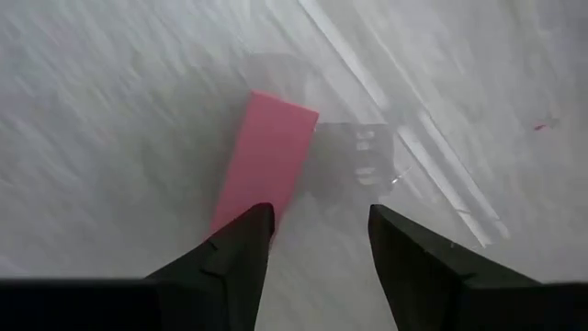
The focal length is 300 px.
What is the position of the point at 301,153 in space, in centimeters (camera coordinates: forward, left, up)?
(10.6, -0.3, 0.5)

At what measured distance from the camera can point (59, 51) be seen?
106 mm

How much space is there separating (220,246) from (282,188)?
4.0 centimetres

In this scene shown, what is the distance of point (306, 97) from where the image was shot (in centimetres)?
11.9

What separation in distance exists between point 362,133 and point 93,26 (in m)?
0.11

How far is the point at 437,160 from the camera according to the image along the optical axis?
0.13 metres

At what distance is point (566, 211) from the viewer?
144 millimetres

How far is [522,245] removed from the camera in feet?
0.48

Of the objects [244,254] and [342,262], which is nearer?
[244,254]

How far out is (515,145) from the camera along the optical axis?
0.13m

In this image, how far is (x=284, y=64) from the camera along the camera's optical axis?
4.52 inches

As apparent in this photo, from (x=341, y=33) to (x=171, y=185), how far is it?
89 millimetres

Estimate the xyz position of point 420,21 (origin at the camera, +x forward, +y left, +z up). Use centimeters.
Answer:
(11.6, -4.9, 5.6)

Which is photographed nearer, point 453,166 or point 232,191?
point 232,191

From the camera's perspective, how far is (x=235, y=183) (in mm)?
107

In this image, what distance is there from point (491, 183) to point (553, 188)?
0.03 meters

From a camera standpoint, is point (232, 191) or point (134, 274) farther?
point (134, 274)

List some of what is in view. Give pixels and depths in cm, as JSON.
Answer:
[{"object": "single pink block", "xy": [266, 161], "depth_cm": 10.6}]
